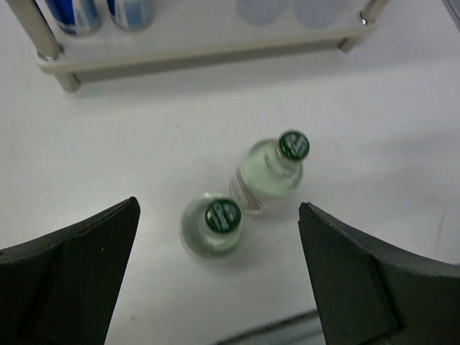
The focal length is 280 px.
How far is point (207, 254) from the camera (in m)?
0.243
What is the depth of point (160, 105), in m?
0.409
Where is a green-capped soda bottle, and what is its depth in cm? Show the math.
Location: (270, 172)
Edge pixels: (251, 149), (292, 190)
Size in pixels = √((292 - 251)² + (190 - 149)²) = 58 px
Real size ≈ 5.9 cm
Distance = focal length × real size / size in pixels = 280 × 5.9 / 58 = 28.5 cm
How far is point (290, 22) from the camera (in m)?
0.416
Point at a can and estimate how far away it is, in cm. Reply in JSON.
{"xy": [77, 17], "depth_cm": 32.3}
